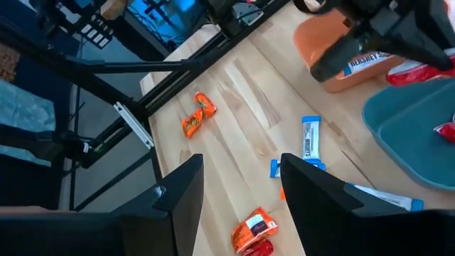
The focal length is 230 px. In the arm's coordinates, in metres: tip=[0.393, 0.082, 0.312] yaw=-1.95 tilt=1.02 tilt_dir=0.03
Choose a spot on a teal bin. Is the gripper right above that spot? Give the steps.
Teal bin: pixel (407, 109)
Going straight down, the gripper lands at: (349, 231)
Offset right in the picture: about 0.125 m
Offset up in the picture: about 0.165 m
Picture right, in the arm's axes = (cos(yaw), sin(yaw)) = (cos(-1.95), sin(-1.95)) = (-0.370, -0.929)
Picture up, in the arm's axes = (-sin(yaw), cos(yaw)) = (0.929, -0.370)
Move = offset right * picture right + offset up * picture up = 0.125 * (-0.370, -0.929) + 0.165 * (0.929, -0.370) = (0.107, -0.177) m
Target = tip + move = (0.393, 0.082) + (0.107, -0.177) = (0.500, -0.095) m
Distance to move = sqrt(0.107^2 + (-0.177)^2) = 0.207 m
Lined up (within 0.02 m)? 0.207 >= 0.02, so no
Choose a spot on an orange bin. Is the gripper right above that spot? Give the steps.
Orange bin: pixel (323, 28)
Going straight down, the gripper lands at: (349, 231)
Offset right in the picture: about 0.050 m (measured in the arm's xy plane; from this camera angle, the point appears left of the landing spot)
Offset up in the picture: about 0.359 m
Picture right, in the arm's axes = (cos(yaw), sin(yaw)) = (cos(-1.95), sin(-1.95)) = (-0.370, -0.929)
Picture up, in the arm's axes = (-sin(yaw), cos(yaw)) = (0.929, -0.370)
Move = offset right * picture right + offset up * picture up = 0.050 * (-0.370, -0.929) + 0.359 * (0.929, -0.370) = (0.315, -0.179) m
Target = tip + move = (0.393, 0.082) + (0.315, -0.179) = (0.708, -0.097) m
Distance to move = sqrt(0.315^2 + (-0.179)^2) = 0.362 m
Lined up (within 0.02 m)? 0.362 >= 0.02, so no
